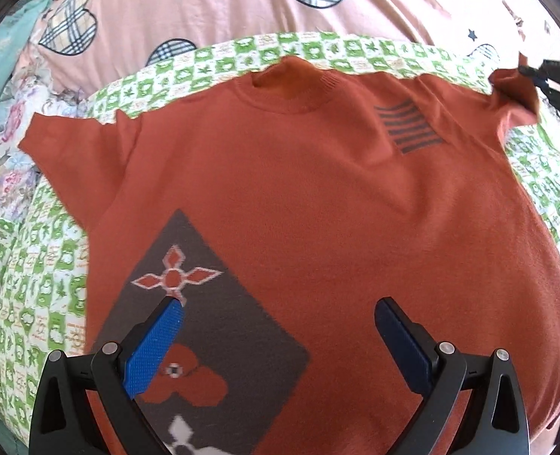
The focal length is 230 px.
**Give me the depth of the point at (x=112, y=105). Tell me briefly.**
The point at (x=112, y=105) sits about 0.327 m away.

**Distance between the point at (x=112, y=105) and the point at (x=421, y=215) please
Tell me briefly.**
Around 0.538 m.

**Estimate the distance between the camera and the point at (x=235, y=196). Tell me briefly.**
The point at (x=235, y=196) sits about 0.197 m away.

**Please identify which of the point at (x=421, y=215) and the point at (x=211, y=364) is nearest the camera. Tell me briefly.**
The point at (x=211, y=364) is nearer.

**how much further back is the point at (x=154, y=60) compared to the point at (x=379, y=349)
Tell me briefly.**
0.219 m farther.

**Please give distance of the point at (x=379, y=349) from the point at (x=154, y=60). Tell me briefly.**
Close to 0.581 m.

**How much distance separates the camera from the point at (x=252, y=352)? Tell me briefly.**
The point at (x=252, y=352) sits about 0.130 m away.

